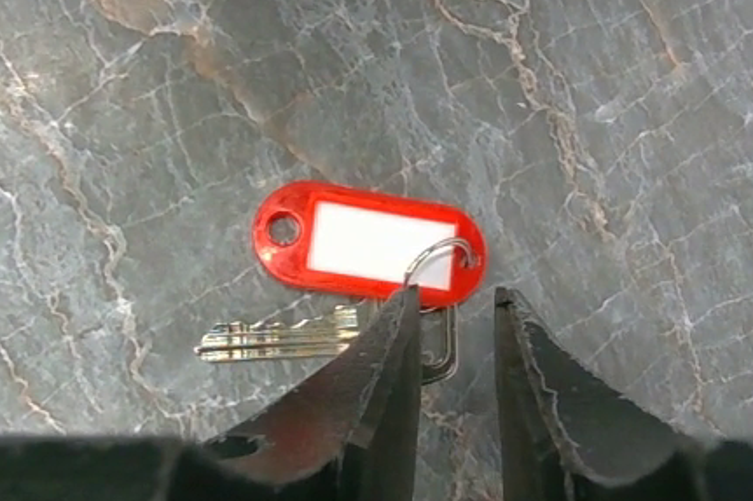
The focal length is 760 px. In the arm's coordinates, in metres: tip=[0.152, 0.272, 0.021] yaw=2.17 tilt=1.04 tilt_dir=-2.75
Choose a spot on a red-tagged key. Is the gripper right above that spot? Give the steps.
Red-tagged key: pixel (341, 236)
Going straight down, the gripper lands at: (441, 305)
Offset right in the picture ≈ -0.021 m
Offset up in the picture ≈ 0.014 m
Picture right, in the arm's axes = (cos(yaw), sin(yaw)) = (cos(2.17), sin(2.17)) = (-0.564, 0.826)
Picture up, in the arm's axes = (-sin(yaw), cos(yaw)) = (-0.826, -0.564)
Move = offset right × picture right + offset up × picture up = -0.021 × (-0.564, 0.826) + 0.014 × (-0.826, -0.564) = (0.000, -0.025) m
Goal = tip + move = (0.152, 0.272) + (0.000, -0.025) = (0.152, 0.247) m
Length of the move = √(0.000² + (-0.025)²) = 0.025 m
Lined up (within 0.02 m)? 0.025 ≥ 0.02, so no
